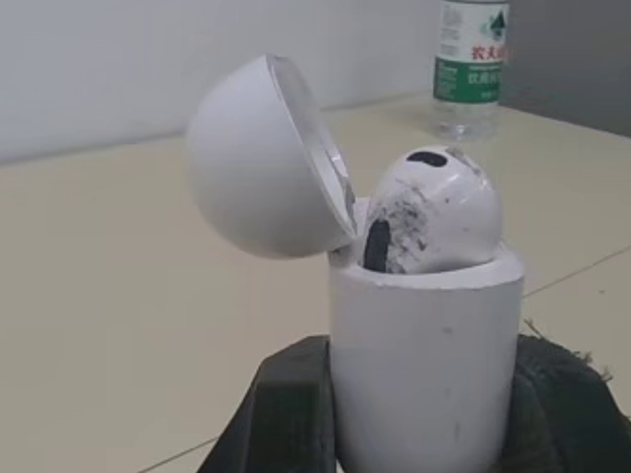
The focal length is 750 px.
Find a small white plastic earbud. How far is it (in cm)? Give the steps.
Location: (436, 206)
Opposite edges: (367, 209), (500, 209)
Apparent size = 500 − 367 = 133 px
Actual size ≈ 1.4 cm
Depth = focal length × actual size ÷ apparent size = 750 × 1.4 ÷ 133 = 7.9 cm
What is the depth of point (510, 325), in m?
0.078
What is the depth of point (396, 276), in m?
0.075
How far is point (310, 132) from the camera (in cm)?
7.5
